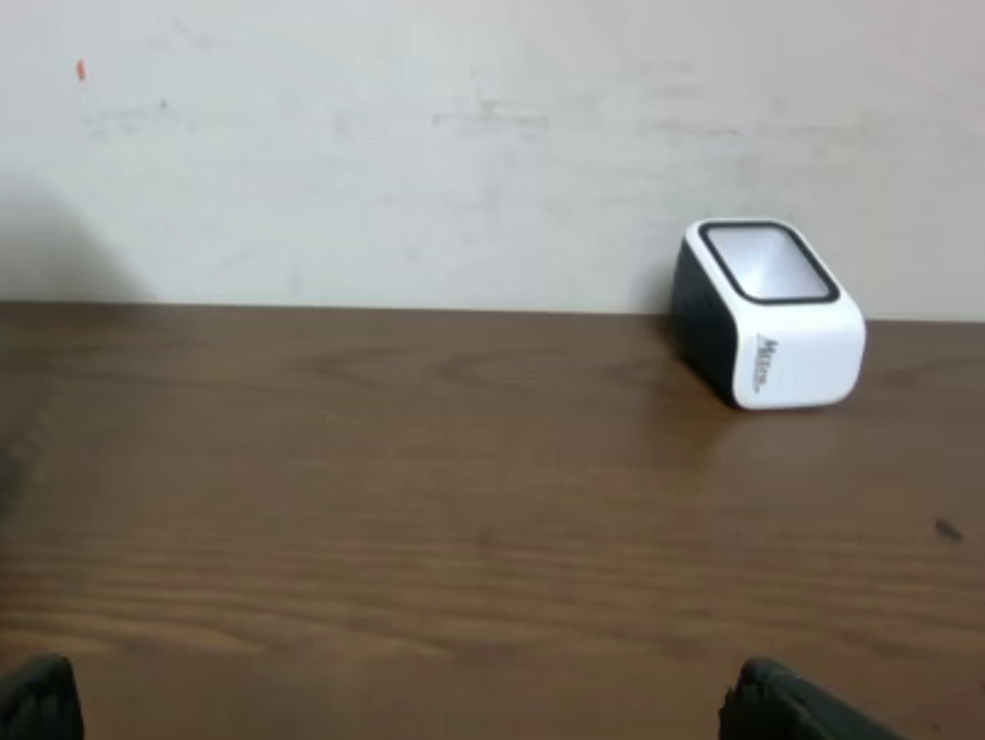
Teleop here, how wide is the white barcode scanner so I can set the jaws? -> About 119 mm
